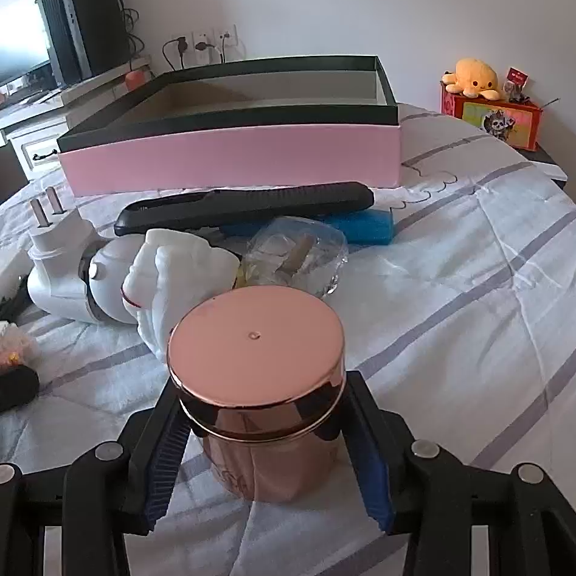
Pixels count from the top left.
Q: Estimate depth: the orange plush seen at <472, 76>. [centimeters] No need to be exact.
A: ~88 cm
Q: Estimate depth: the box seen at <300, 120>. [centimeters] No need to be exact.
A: ~23 cm
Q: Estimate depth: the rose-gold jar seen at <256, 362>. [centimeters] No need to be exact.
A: ~9 cm
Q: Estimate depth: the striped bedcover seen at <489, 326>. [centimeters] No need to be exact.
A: ~14 cm
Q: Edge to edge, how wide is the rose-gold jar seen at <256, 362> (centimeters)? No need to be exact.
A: ~4 cm
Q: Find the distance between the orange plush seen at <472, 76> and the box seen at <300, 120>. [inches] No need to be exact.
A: ~41 in
